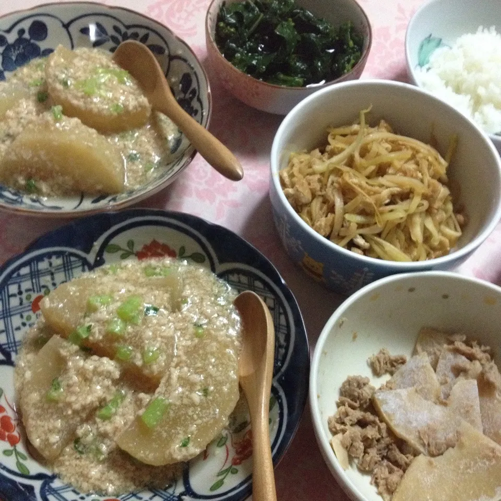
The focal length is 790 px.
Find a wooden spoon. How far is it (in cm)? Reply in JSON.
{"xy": [171, 108], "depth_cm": 54.1}
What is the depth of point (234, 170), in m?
0.50
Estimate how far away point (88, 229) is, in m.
0.49
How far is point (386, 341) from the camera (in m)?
0.50
